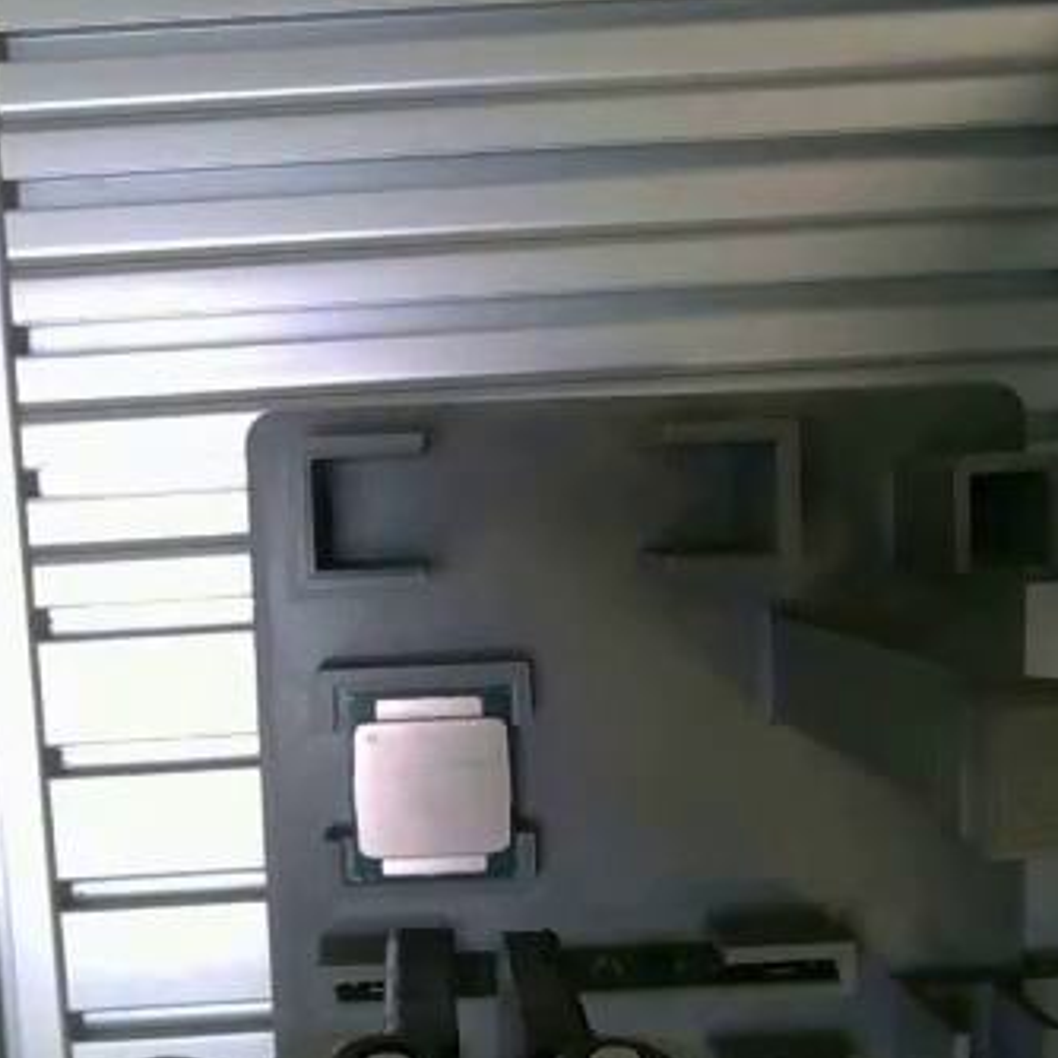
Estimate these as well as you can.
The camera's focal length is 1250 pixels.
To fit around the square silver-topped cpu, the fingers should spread 4.1 cm.
